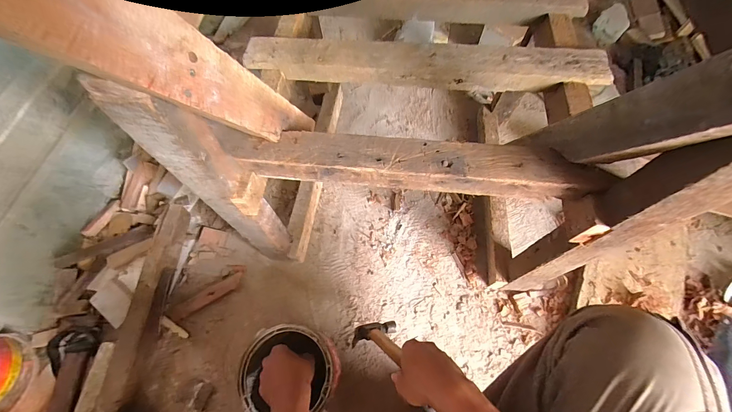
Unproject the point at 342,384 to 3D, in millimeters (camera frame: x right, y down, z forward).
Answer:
(-45, 348, 619)

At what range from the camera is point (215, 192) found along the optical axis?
1.380 feet

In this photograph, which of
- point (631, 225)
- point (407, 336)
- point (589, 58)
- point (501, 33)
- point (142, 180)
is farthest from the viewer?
point (501, 33)

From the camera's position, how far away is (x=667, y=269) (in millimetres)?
678

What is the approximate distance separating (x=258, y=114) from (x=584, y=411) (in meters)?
0.463

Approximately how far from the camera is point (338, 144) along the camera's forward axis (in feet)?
1.412

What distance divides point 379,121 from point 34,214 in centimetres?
83.0

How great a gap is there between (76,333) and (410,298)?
0.698 metres

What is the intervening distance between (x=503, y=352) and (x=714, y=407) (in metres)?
0.404

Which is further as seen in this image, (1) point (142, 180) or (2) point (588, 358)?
(1) point (142, 180)

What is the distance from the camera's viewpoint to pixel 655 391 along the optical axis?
277mm

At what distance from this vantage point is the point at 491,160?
419mm

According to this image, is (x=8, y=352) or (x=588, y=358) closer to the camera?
(x=588, y=358)

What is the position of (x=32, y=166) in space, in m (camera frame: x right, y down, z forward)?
(-0.734, -0.087, 0.701)

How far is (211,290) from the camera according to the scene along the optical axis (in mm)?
672

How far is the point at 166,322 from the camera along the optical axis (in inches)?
26.55

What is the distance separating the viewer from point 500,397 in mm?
404

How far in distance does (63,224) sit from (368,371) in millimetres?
748

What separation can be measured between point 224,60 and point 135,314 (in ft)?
1.875

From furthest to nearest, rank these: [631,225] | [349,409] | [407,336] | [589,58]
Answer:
[407,336] → [349,409] → [589,58] → [631,225]

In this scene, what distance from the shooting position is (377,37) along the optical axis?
1077 millimetres

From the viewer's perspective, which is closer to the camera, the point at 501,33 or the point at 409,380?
the point at 409,380

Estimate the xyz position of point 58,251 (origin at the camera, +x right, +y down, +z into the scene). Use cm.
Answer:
(-68.2, 10.2, 70.6)
